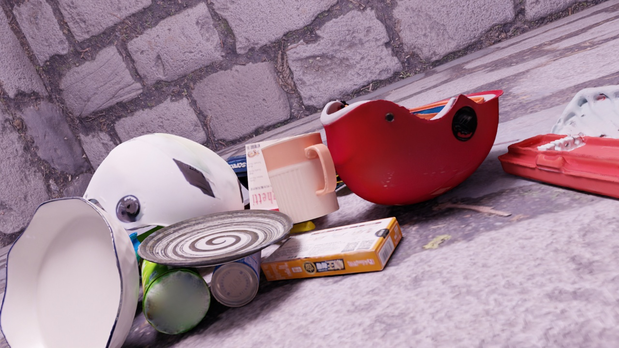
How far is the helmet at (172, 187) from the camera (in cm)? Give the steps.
Edge pixels: (82, 197), (229, 165)
True size: about 24.4 cm
Apparent size = sqrt((229 - 82)^2 + (197 - 165)^2) = 150 px
Focal length: about 440 px
Distance = focal length * true size / apparent size = 440 * 24.4 / 150 = 71.6 cm
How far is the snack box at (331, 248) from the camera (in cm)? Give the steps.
Edge pixels: (260, 266), (400, 241)
True size: about 16.3 cm
Apparent size = sqrt((400 - 260)^2 + (266 - 241)^2) = 142 px
Distance = focal length * true size / apparent size = 440 * 16.3 / 142 = 50.5 cm
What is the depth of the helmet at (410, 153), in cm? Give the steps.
Edge pixels: (326, 143), (497, 132)
True size: about 22.6 cm
Apparent size = sqrt((497 - 326)^2 + (143 - 132)^2) = 171 px
Distance = focal length * true size / apparent size = 440 * 22.6 / 171 = 58.2 cm
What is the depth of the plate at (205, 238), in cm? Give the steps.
Edge pixels: (138, 254), (292, 224)
True size: about 18.5 cm
Apparent size = sqrt((292 - 138)^2 + (254 - 224)^2) = 157 px
Distance = focal length * true size / apparent size = 440 * 18.5 / 157 = 51.8 cm
